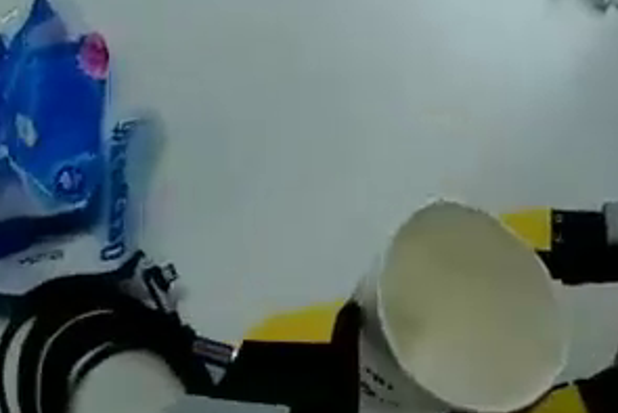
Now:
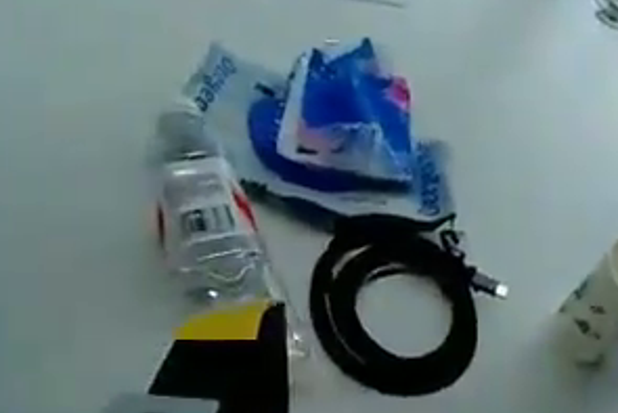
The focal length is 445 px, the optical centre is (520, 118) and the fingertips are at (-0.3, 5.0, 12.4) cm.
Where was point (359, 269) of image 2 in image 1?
[55, 371]
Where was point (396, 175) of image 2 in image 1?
[60, 206]
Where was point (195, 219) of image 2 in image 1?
out of view
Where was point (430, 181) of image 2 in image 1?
[119, 194]
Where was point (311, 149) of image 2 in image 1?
out of view
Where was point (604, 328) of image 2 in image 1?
[395, 398]
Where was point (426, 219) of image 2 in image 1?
[110, 266]
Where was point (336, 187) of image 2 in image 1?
[15, 247]
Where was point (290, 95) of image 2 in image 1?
out of view
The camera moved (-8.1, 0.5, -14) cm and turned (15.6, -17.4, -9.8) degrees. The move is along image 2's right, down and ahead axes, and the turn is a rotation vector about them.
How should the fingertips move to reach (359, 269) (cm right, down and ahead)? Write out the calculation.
Match in image 1: (55, 371)
Lens distortion: too large to triangulate
Depth by eye ≈ 24.8 cm
Right of the camera ≈ -9.9 cm
Down from the camera ≈ 9.2 cm
Offset = (right, down, depth) - fingertips = (-9.9, 9.2, 24.8) - (-0.3, 5.0, 12.4) = (-9.6, 4.2, 12.4) cm
Between the fingers? no
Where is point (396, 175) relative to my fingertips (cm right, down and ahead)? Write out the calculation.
Match in image 1: (60, 206)
Lens distortion: too large to triangulate
Depth by eye ≈ 29.9 cm
Right of the camera ≈ -8.6 cm
Down from the camera ≈ 3.9 cm
Offset = (right, down, depth) - fingertips = (-8.6, 3.9, 29.9) - (-0.3, 5.0, 12.4) = (-8.3, -1.1, 17.5) cm
Between the fingers? no
